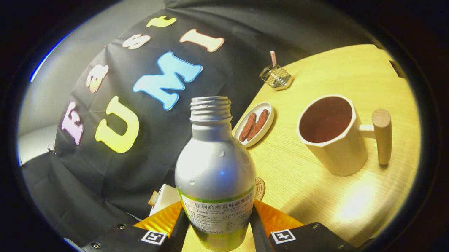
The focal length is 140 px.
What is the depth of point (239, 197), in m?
0.09
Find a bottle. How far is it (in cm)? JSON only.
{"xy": [215, 178], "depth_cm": 8.2}
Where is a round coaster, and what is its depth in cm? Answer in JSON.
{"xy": [260, 188], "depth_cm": 29.6}
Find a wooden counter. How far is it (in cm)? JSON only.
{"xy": [325, 191], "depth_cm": 16.4}
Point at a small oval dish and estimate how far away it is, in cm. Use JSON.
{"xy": [255, 124], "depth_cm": 49.6}
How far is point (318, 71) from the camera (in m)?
0.33
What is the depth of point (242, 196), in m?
0.09
